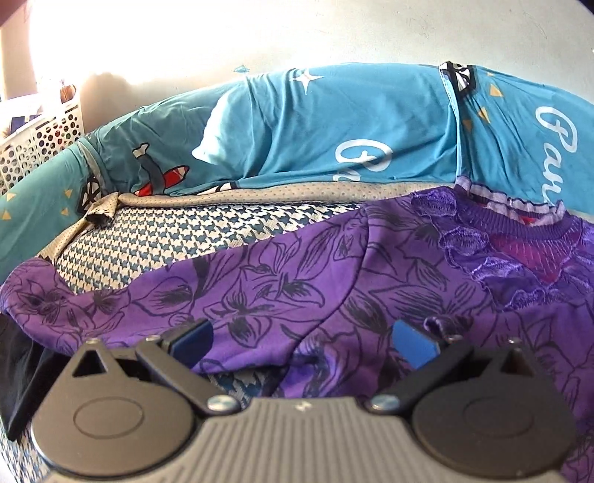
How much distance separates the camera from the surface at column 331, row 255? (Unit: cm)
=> ~25 centimetres.
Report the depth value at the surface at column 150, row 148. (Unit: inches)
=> ~17 inches.
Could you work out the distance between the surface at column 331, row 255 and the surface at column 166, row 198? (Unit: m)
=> ~0.33 metres.
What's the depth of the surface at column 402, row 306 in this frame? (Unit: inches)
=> ~8 inches.
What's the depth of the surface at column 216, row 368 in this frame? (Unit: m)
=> ~0.18 metres.
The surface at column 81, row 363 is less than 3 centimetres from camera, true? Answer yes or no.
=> No.
